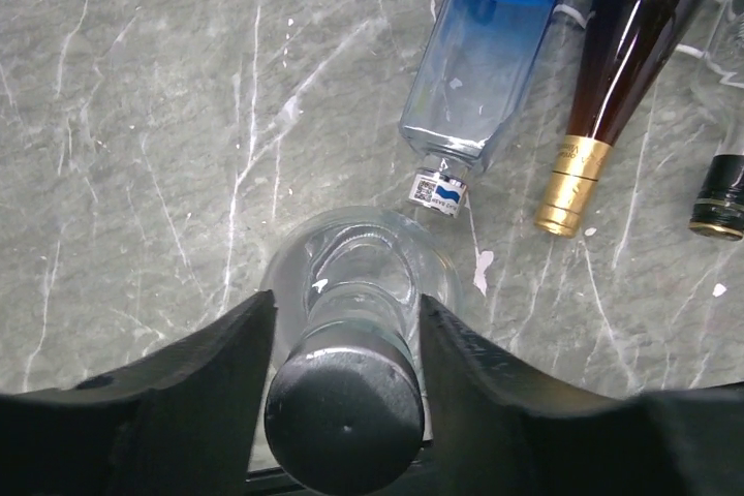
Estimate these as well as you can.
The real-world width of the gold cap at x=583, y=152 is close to 2.7 cm.
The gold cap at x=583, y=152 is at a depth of 27.8 cm.
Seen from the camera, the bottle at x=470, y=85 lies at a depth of 24.6 cm.
